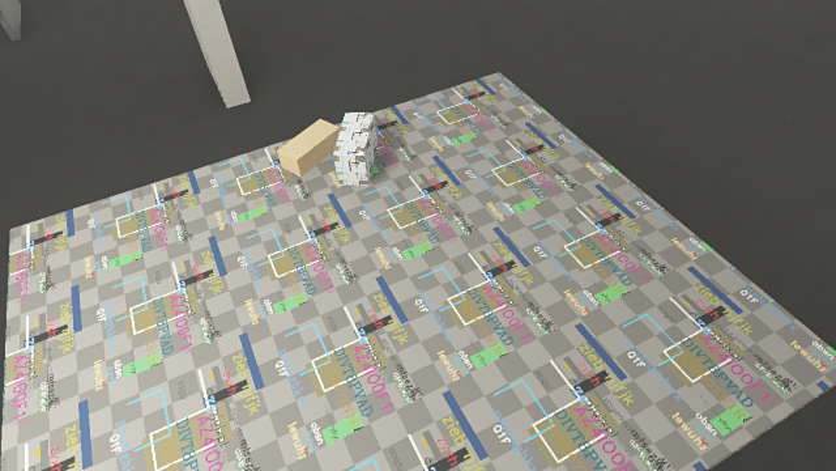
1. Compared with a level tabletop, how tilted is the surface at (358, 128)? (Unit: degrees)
0
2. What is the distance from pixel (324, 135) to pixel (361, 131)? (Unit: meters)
0.099
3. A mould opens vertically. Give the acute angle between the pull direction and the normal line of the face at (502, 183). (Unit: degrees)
0
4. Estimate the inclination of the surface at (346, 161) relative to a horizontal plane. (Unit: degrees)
88
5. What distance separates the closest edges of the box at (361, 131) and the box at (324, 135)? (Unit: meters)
0.017
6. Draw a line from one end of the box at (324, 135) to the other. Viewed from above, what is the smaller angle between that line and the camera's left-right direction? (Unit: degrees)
55
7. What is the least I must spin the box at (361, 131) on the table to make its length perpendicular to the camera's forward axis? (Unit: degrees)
85
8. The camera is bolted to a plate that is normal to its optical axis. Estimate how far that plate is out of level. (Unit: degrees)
42
